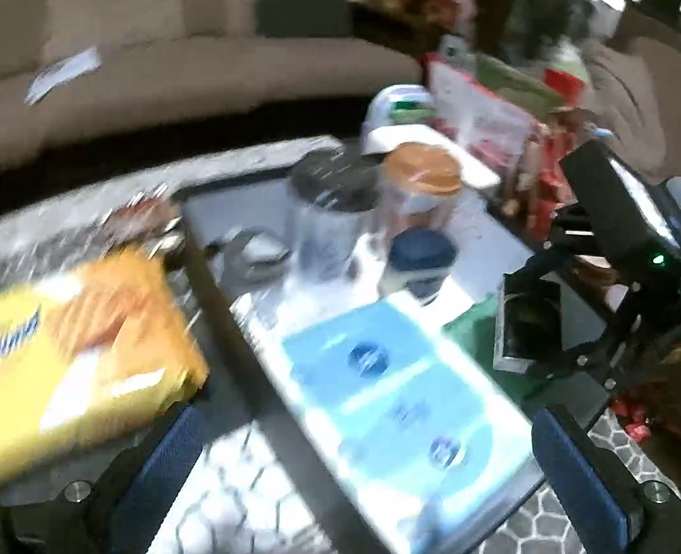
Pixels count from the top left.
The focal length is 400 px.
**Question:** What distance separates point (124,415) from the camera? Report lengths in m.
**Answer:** 0.241 m

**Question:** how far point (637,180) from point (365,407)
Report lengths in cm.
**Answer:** 21.3 cm

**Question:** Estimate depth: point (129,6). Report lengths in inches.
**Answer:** 37.5 in

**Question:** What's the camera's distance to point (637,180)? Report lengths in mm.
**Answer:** 180 mm

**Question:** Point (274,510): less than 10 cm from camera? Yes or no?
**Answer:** no

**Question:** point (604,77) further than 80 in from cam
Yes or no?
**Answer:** no

